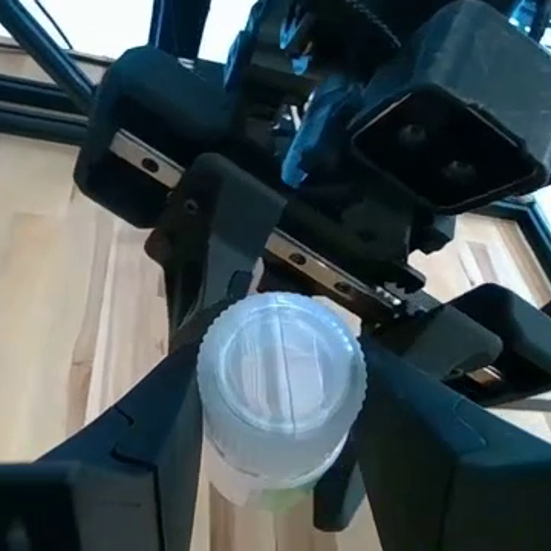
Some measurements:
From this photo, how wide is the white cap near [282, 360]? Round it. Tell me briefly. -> To fit around the white cap near [282, 360], the fingers should spread 3 cm.
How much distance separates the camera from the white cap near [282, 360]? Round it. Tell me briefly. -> The depth of the white cap near [282, 360] is 9 cm.
